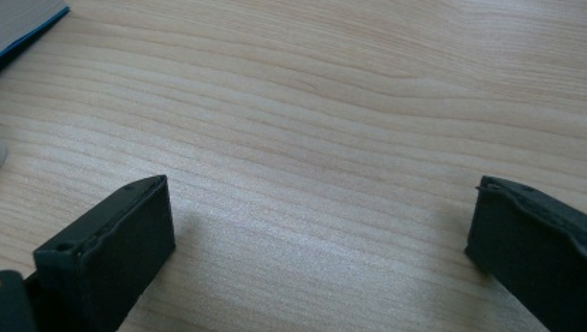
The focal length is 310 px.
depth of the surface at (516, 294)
Approximately 7.1cm

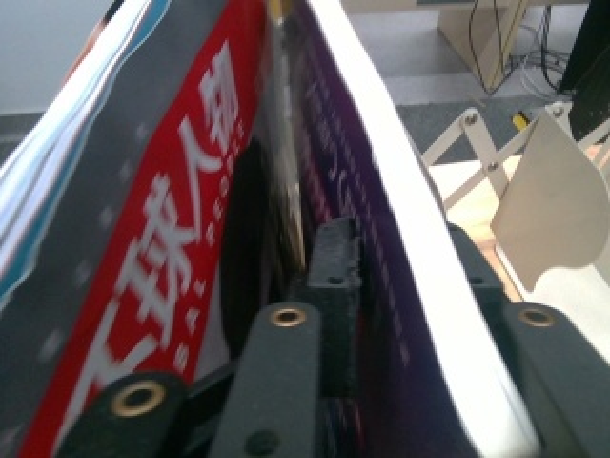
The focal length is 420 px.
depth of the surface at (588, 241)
Approximately 25.6cm

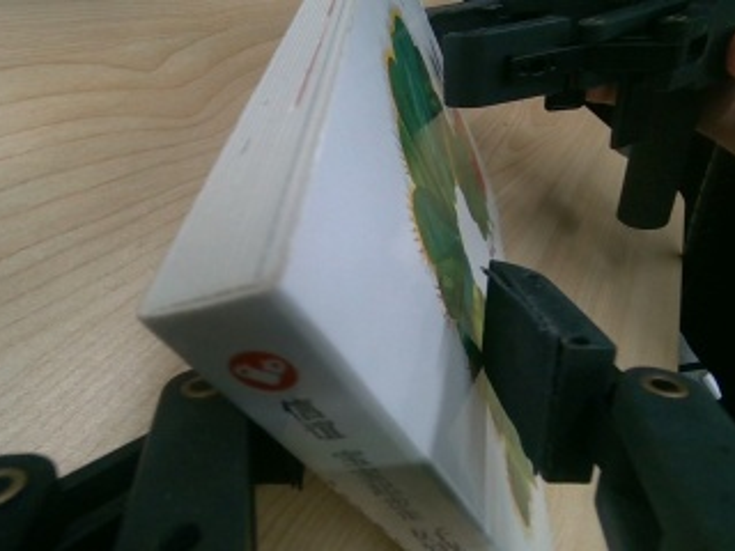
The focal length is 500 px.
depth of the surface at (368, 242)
Approximately 6.7cm

